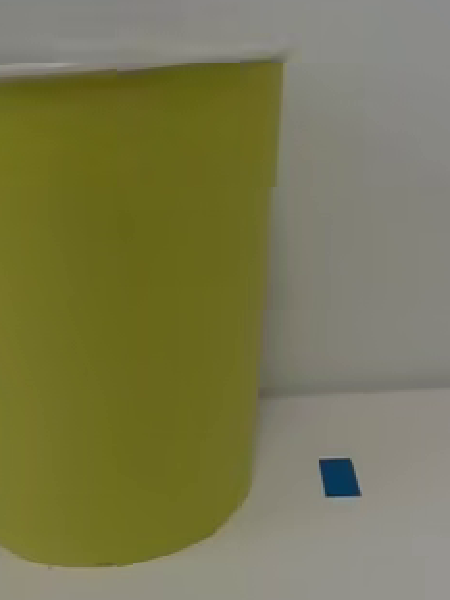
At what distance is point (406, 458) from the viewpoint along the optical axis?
446mm

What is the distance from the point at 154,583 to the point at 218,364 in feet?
0.352

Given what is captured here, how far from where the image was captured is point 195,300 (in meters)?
0.325

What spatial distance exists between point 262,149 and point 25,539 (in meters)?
0.217

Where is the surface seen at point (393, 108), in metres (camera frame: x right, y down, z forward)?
(0.102, -0.116, 0.460)

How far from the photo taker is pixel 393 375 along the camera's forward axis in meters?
0.533

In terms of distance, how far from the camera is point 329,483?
424 millimetres

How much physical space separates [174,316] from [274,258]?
0.601 feet

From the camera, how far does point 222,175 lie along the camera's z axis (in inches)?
12.27

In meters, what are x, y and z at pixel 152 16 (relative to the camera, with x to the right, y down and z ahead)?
(-0.041, -0.163, 0.433)

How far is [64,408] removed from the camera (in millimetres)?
327

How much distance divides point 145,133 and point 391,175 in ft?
0.769

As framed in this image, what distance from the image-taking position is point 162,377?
1.086 ft

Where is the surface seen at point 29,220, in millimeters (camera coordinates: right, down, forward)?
(-76, -31, 291)

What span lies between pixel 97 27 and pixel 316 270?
0.202m

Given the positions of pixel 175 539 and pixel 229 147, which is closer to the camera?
pixel 229 147

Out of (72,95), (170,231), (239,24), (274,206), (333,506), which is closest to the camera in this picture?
(72,95)

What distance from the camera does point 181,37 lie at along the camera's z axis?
43.8cm

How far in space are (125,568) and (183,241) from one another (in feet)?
0.539

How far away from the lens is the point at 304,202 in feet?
1.576

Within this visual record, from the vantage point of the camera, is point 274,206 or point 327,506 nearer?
point 327,506

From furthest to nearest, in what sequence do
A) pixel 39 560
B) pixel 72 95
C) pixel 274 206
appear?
pixel 274 206
pixel 39 560
pixel 72 95

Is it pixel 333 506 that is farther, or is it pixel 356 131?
pixel 356 131
